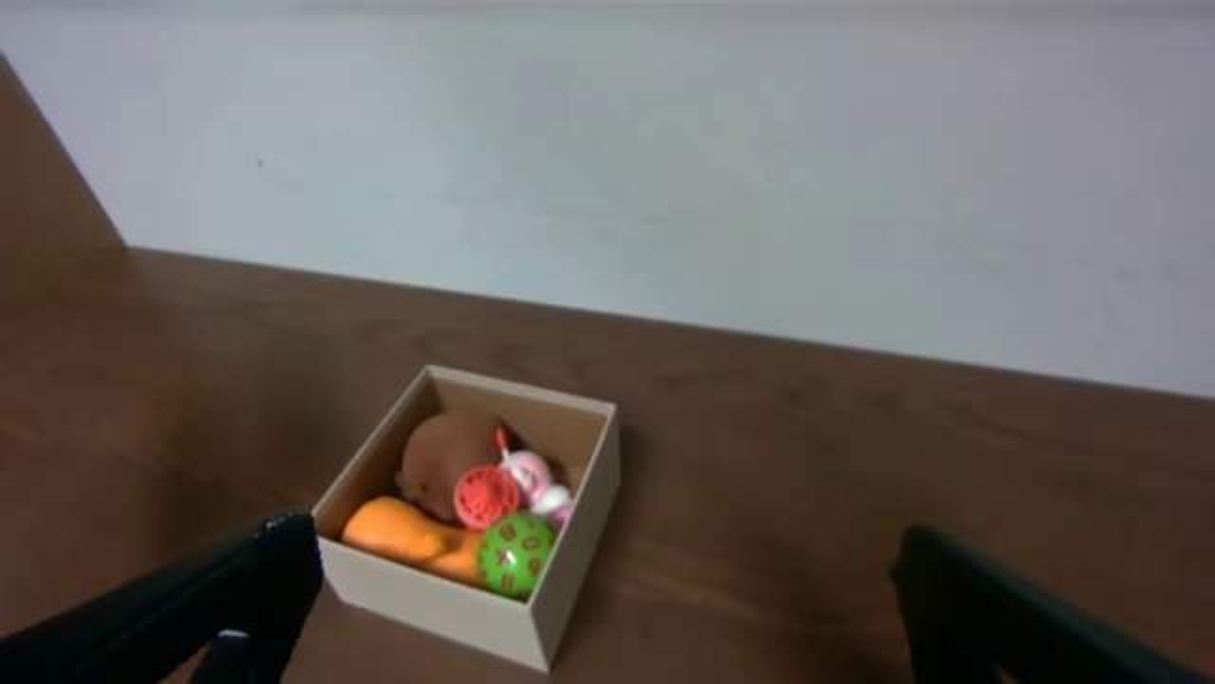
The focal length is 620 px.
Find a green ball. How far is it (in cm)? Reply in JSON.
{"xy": [521, 538], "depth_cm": 44.0}
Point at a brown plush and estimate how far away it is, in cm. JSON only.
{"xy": [452, 445], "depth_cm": 51.9}
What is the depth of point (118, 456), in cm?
64.4
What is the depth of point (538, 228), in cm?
72.8
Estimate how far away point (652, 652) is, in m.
0.46
